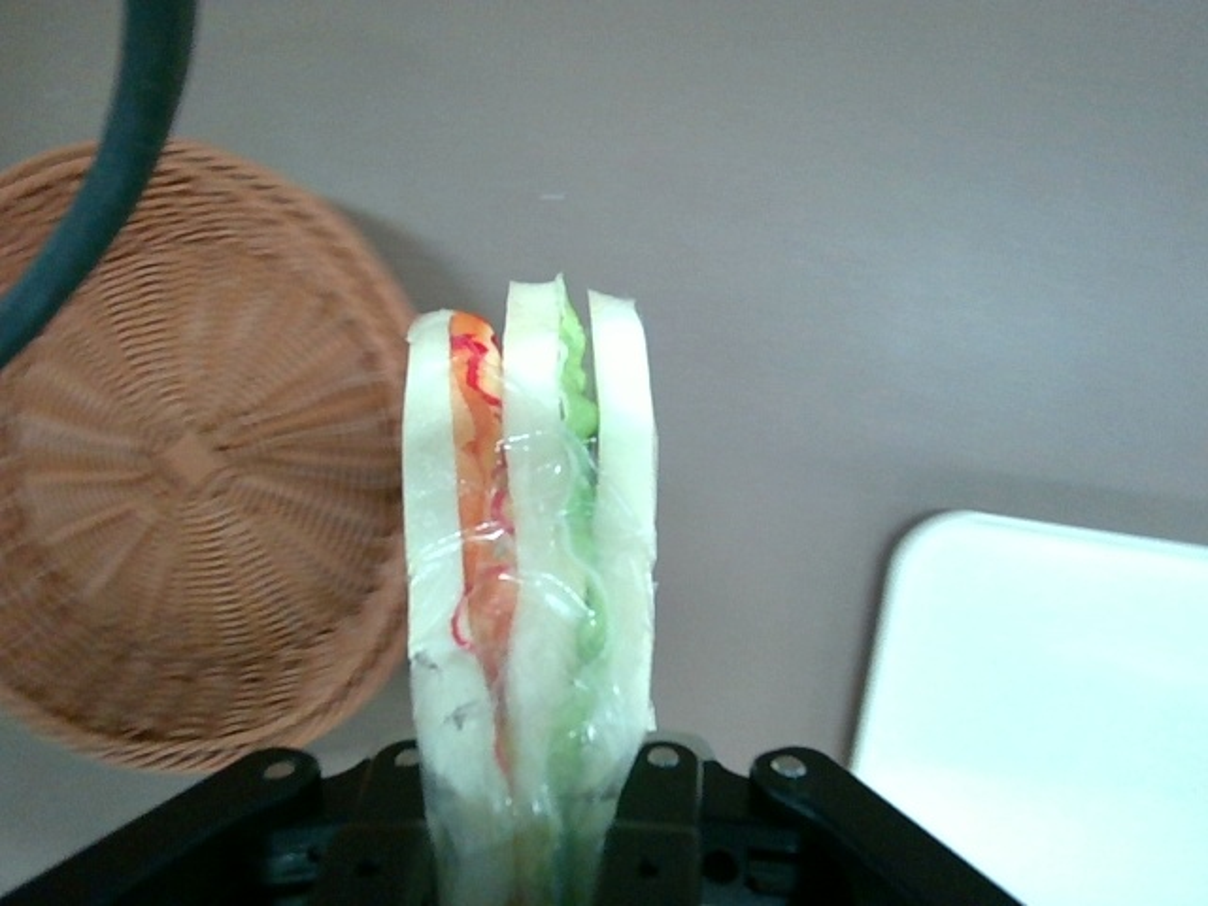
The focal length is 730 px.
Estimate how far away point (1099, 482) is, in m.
0.340
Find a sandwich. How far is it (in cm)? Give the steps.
Location: (525, 472)
Edges: (411, 593), (652, 589)
Apparent size = √((652 - 411)² + (593 - 589)²) = 241 px
True size ≈ 4.3 cm
Distance = focal length × true size / apparent size = 730 × 4.3 / 241 = 13.0 cm
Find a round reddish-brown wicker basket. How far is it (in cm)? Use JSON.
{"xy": [202, 584], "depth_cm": 37.8}
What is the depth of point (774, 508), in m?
0.358
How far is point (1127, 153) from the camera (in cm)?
32.4
